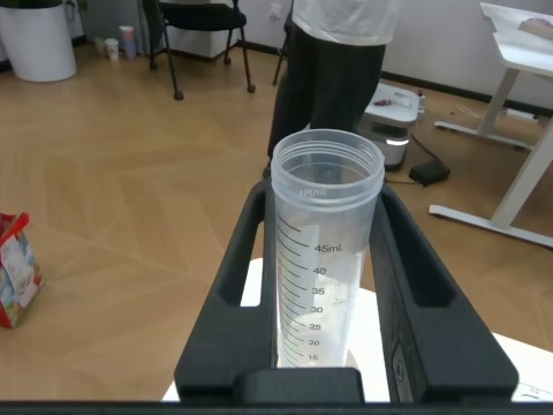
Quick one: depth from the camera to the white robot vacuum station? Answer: roughly 177 cm
